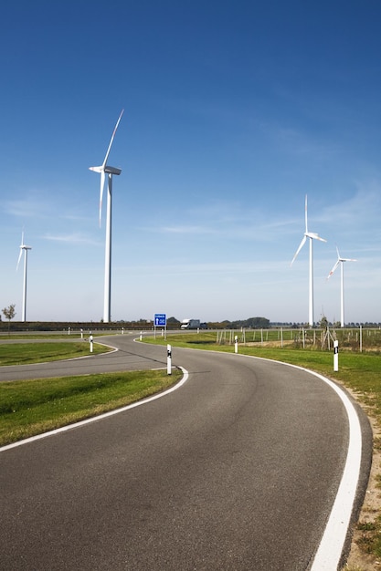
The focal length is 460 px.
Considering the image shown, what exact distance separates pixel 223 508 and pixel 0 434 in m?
4.95

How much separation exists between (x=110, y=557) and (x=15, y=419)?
22.2 ft

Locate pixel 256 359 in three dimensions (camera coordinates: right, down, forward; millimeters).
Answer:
(3285, 3719, 22969)

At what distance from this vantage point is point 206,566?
134 inches

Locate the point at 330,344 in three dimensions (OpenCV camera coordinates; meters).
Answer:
(10.78, 4.54, 35.47)

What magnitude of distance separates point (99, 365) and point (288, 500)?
17.5 meters

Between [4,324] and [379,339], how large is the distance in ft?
190

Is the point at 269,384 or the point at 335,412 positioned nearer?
the point at 335,412

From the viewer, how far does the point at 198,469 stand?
5.68m

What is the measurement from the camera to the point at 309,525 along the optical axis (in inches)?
160

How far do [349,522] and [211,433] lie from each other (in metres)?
3.55

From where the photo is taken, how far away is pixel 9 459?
6.31 meters

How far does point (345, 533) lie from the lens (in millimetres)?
3961

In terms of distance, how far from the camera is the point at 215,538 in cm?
382

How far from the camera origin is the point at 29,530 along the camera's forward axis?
3994 mm

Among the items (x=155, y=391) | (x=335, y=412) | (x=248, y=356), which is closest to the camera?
(x=335, y=412)

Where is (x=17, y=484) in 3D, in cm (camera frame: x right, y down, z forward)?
(-195, 225, 520)

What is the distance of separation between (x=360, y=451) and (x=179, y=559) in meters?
3.81

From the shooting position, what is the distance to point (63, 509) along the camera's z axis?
445 cm

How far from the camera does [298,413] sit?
9141mm

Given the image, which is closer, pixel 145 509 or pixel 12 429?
pixel 145 509

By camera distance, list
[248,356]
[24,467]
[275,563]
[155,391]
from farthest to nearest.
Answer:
[248,356], [155,391], [24,467], [275,563]

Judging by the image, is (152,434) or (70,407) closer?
(152,434)
